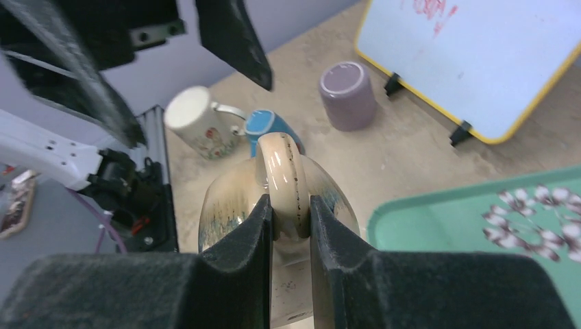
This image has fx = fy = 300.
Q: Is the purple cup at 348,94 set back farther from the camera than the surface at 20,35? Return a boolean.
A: true
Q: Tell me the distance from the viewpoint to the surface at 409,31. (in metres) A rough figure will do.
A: 0.48 m
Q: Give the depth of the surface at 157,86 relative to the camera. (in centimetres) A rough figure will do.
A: 73 cm
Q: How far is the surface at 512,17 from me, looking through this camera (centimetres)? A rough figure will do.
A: 36 cm
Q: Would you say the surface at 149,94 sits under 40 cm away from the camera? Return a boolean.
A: false
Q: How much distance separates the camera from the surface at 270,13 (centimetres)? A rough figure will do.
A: 68 cm
